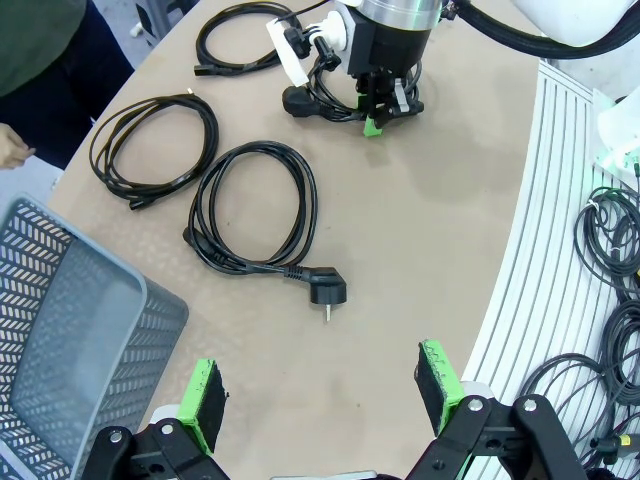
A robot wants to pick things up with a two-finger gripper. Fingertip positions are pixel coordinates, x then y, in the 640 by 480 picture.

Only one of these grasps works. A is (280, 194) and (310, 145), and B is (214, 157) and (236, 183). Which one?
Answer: B

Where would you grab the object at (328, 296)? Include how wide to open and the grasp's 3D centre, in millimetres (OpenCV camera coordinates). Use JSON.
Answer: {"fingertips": [[249, 297], [270, 235]], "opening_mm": 72, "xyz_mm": [-64, 24, 391]}

